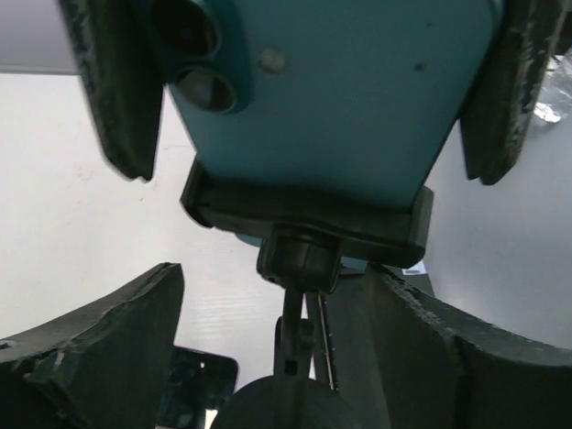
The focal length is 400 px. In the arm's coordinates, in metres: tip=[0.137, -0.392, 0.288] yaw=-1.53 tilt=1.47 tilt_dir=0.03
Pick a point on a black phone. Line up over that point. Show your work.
Black phone: at (201, 371)
Spot straight below the gripper: (271, 273)
Gap right in the picture ~ -0.039 m
Gap up in the picture ~ 0.027 m, ignoring height (the point only appears below the landing spot because of the viewpoint)
Picture right, in the arm's axes = (cos(yaw), sin(yaw)) = (cos(-1.53), sin(-1.53)) = (0.041, -0.999)
Picture up, in the arm's axes = (-sin(yaw), cos(yaw)) = (0.999, 0.041)
Move = gap right * picture right + gap up * picture up = -0.039 * (0.041, -0.999) + 0.027 * (0.999, 0.041) = (0.025, 0.040) m
Target = tip + move = (0.137, -0.392) + (0.025, 0.040) = (0.162, -0.352) m
Distance to move = sqrt(0.025**2 + 0.040**2) = 0.047 m
Lined up before moving (within 0.02 m)? 0.047 >= 0.02, so no
